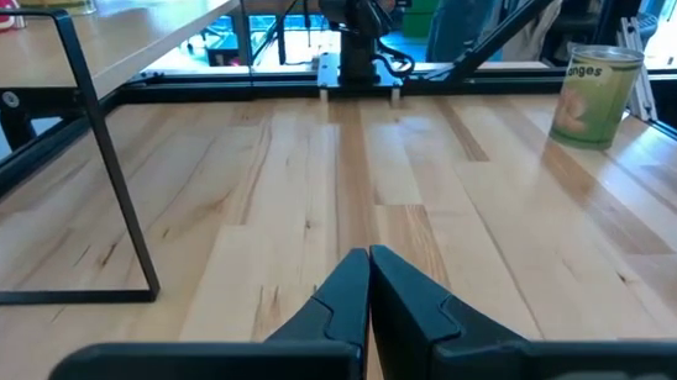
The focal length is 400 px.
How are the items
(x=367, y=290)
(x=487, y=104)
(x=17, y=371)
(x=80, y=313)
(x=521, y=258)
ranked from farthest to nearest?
1. (x=487, y=104)
2. (x=521, y=258)
3. (x=80, y=313)
4. (x=17, y=371)
5. (x=367, y=290)

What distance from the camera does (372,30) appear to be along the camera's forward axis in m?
0.553

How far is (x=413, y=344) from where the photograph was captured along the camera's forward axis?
0.067m

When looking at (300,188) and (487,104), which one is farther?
(487,104)

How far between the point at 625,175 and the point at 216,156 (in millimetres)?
425

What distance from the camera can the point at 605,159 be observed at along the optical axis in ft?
1.415

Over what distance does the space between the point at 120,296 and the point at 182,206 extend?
111 millimetres

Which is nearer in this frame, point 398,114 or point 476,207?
point 476,207

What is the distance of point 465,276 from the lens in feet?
0.928

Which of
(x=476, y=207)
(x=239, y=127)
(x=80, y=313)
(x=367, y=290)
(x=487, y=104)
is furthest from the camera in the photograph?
(x=487, y=104)

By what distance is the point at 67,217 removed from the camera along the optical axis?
34.3cm

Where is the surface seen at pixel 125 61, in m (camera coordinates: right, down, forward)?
(-0.126, -0.077, 0.233)

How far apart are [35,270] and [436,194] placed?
1.088ft

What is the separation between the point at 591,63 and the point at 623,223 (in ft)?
0.585

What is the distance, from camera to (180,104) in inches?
23.05

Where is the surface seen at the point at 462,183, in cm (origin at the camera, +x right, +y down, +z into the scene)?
(12.0, -0.7, 39.1)

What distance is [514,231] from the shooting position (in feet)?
1.073

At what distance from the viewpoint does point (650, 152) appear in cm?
44.4

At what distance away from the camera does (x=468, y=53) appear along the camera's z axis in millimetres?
585

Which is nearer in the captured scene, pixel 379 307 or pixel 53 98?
pixel 379 307

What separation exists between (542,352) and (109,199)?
0.407 meters

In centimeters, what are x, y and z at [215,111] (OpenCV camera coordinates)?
(-17.4, -11.0, 56.0)

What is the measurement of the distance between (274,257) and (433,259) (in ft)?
0.387
